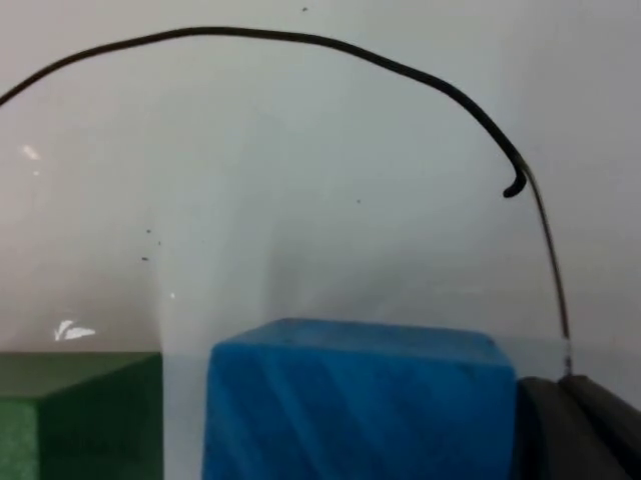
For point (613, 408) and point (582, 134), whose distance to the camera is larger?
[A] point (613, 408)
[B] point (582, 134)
[B]
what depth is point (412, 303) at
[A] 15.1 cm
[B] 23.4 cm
[A]
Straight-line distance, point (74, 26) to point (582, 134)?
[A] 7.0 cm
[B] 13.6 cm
[B]
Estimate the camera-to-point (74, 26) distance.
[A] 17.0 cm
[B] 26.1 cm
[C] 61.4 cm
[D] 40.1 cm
[A]
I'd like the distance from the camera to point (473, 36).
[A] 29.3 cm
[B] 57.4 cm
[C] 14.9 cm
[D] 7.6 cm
[C]
